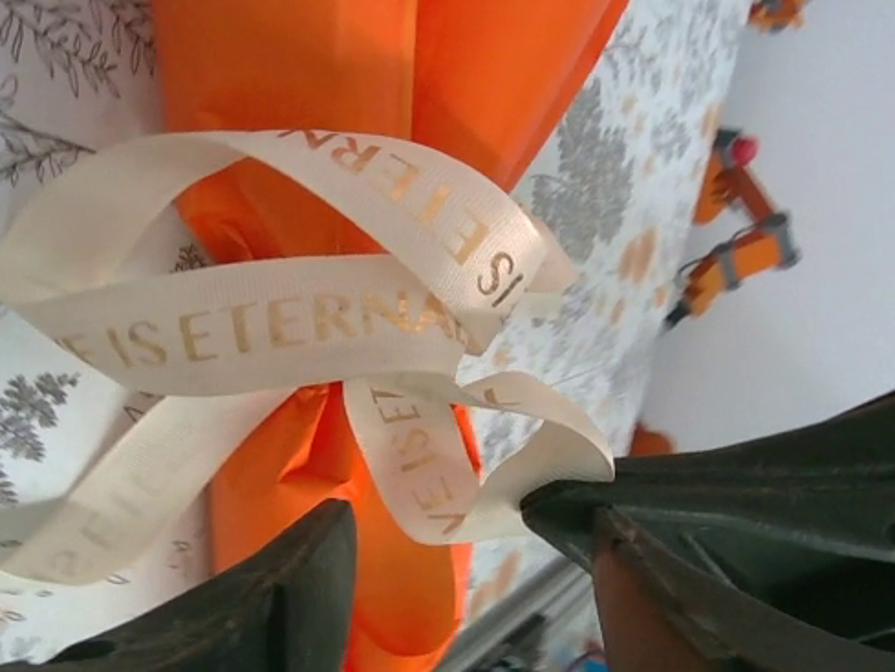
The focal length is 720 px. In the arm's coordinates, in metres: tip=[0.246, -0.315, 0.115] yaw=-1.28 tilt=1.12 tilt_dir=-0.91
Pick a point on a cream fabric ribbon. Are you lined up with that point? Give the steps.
Cream fabric ribbon: at (226, 341)
Where the gripper would land, going straight down: (157, 412)
Error right in the picture ≈ -0.019 m, after correcting for the viewing angle (in raw pixels, the point is right of the landing spot)
Error up in the picture ≈ 0.039 m
Picture right, in the arm's axes = (cos(yaw), sin(yaw)) = (cos(-1.28), sin(-1.28)) = (0.287, -0.958)
Picture up, in the arm's axes = (-sin(yaw), cos(yaw)) = (0.958, 0.287)
Move = error right × picture right + error up × picture up = -0.019 × (0.287, -0.958) + 0.039 × (0.958, 0.287) = (0.032, 0.029) m
Goal = tip + move = (0.246, -0.315) + (0.032, 0.029) = (0.278, -0.286) m
Distance to move = √(0.032² + 0.029²) = 0.043 m
Lined up (within 0.02 m)? 0.043 ≥ 0.02, so no
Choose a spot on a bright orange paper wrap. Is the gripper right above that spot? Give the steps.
Bright orange paper wrap: at (491, 63)
Where the gripper would land, going straight down: (157, 412)
Error right in the picture ≈ 0.076 m
Error up in the picture ≈ 0.079 m
Picture right, in the arm's axes = (cos(yaw), sin(yaw)) = (cos(-1.28), sin(-1.28)) = (0.287, -0.958)
Picture up, in the arm's axes = (-sin(yaw), cos(yaw)) = (0.958, 0.287)
Move = error right × picture right + error up × picture up = 0.076 × (0.287, -0.958) + 0.079 × (0.958, 0.287) = (0.097, -0.050) m
Goal = tip + move = (0.246, -0.315) + (0.097, -0.050) = (0.343, -0.365) m
Distance to move = √(0.097² + (-0.050)²) = 0.109 m
Lined up (within 0.02 m)? 0.109 ≥ 0.02, so no
